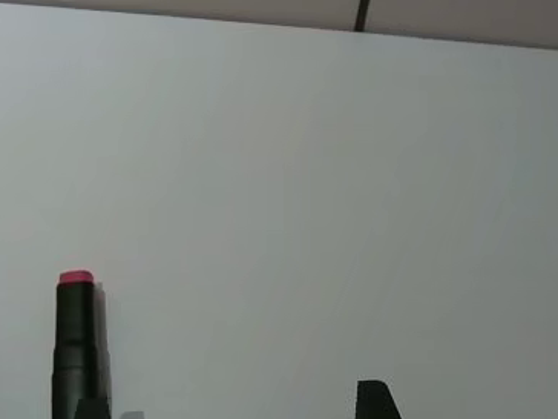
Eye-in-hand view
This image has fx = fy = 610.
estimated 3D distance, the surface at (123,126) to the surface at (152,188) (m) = 0.04
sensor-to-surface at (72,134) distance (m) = 0.27
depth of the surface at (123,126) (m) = 0.27
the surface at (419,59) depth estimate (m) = 0.30
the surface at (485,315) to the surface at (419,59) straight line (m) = 0.13
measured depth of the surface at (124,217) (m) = 0.25
